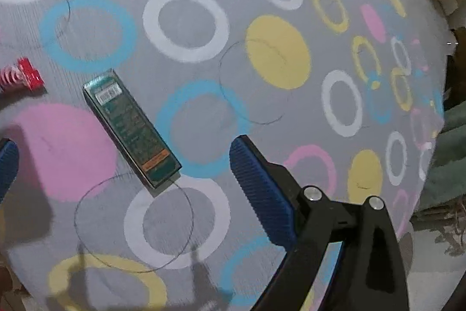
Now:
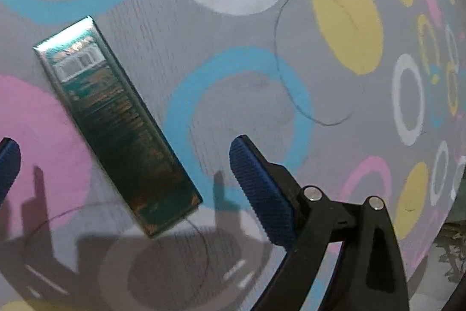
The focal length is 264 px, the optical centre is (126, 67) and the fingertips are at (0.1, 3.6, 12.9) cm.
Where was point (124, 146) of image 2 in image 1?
[135, 137]
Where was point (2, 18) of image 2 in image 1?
[56, 70]
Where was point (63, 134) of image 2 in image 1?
[99, 135]
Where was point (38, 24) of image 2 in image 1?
[80, 73]
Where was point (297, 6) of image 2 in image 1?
[235, 51]
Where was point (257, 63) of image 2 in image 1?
[208, 89]
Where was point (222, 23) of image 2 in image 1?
[185, 68]
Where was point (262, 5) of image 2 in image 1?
[211, 54]
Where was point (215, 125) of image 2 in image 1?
[185, 125]
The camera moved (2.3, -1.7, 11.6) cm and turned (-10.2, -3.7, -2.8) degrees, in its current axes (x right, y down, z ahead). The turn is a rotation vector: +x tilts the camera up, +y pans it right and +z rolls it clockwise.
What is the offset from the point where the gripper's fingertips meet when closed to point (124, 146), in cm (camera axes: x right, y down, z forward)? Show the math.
In image 1: (135, 137)
Lens distortion: small
Without the rotation = (135, 137) rotated by (10.2, 3.7, 2.8) degrees = (149, 89)
Parallax in y = 89 - 146 = -57 px
Pixels from centre = 89 - 67 = 22 px
Depth = (focal length * move down - pixels from centre * move ahead) / parallax = (264 * (-1.7) - 22 * 11.6) / (-57) = (-448.8 - 255.2) / (-57) = -704 / (-57) = 12.4 cm
Right of the camera = (x - centre x) * depth / focal length = (124 - 126) * 12.4 / 264 = -0.1 cm
Down from the camera = (y - centre y) * depth / focal length = (146 - 67) * 12.4 / 264 = 3.7 cm
Offset = (right, down, depth) - fingertips = (-0.1, 3.7, 12.4) - (0.1, 3.6, 12.9) = (-0.2, 0.1, -0.5) cm
Between the fingers? yes
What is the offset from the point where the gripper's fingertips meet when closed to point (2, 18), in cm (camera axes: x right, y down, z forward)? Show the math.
In image 1: (56, 70)
Lens distortion: too large to triangulate
Estimated depth ≈ 14.8 cm
Right of the camera ≈ -7.7 cm
Down from the camera ≈ -3.0 cm
Offset = (right, down, depth) - fingertips = (-7.7, -3.0, 14.8) - (0.1, 3.6, 12.9) = (-7.8, -6.6, 1.9) cm
Between the fingers? no
